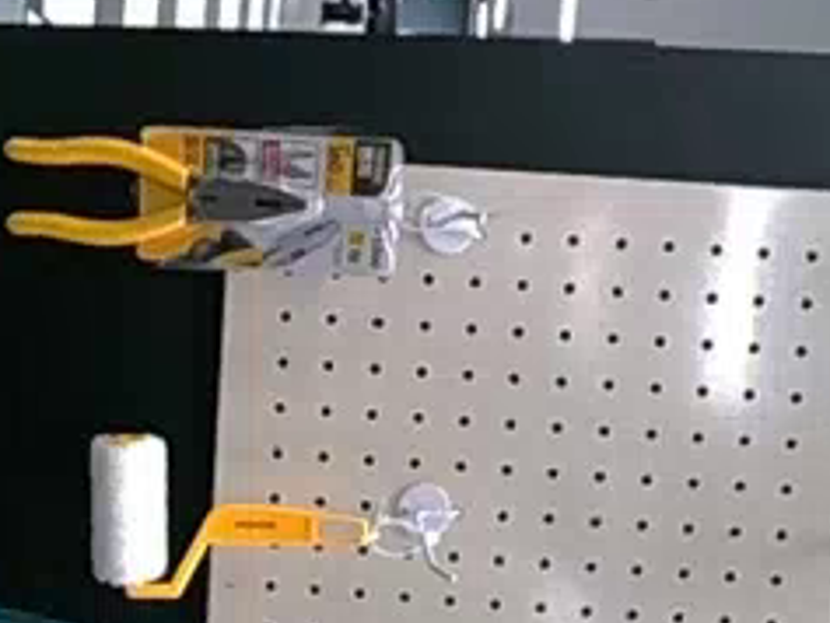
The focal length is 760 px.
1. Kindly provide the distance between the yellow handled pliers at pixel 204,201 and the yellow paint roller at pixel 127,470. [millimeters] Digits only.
155
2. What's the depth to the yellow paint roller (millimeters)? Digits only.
422
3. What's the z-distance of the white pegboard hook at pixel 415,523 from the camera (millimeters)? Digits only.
478
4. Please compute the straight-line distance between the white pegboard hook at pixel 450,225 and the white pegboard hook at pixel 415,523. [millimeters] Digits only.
186
